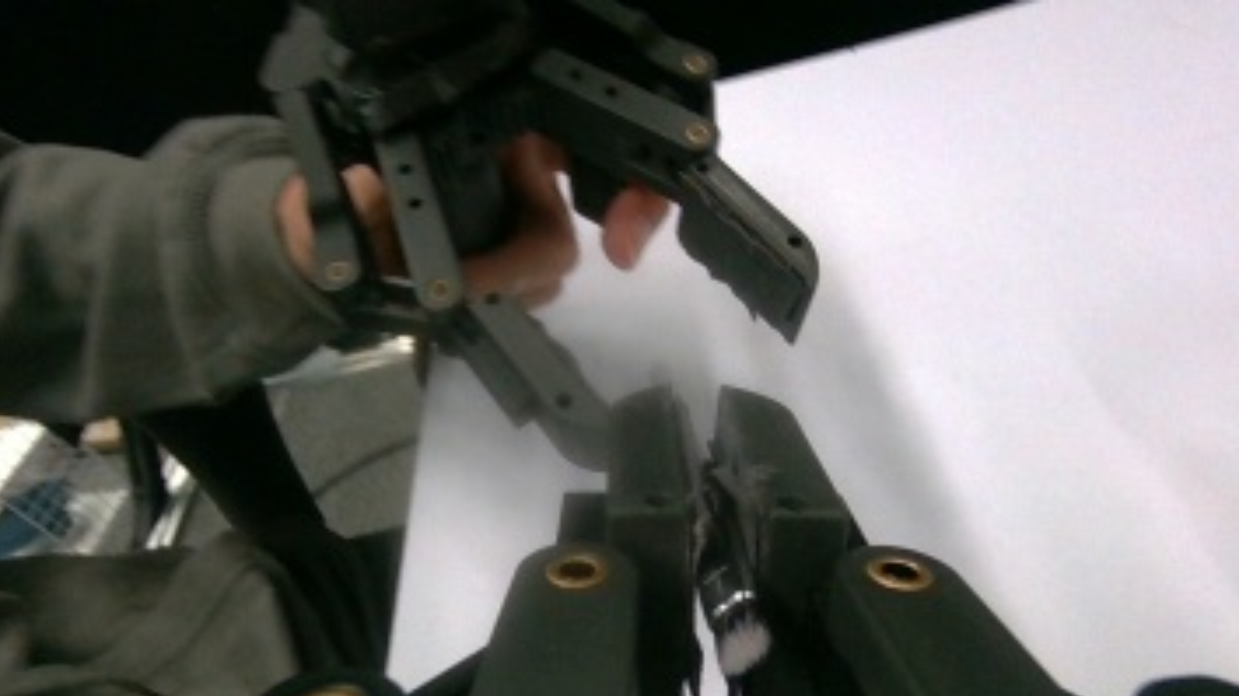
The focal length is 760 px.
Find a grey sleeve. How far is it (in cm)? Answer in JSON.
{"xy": [96, 288], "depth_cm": 27.8}
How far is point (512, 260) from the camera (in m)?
0.220
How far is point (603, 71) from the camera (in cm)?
17.7
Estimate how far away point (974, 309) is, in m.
0.293
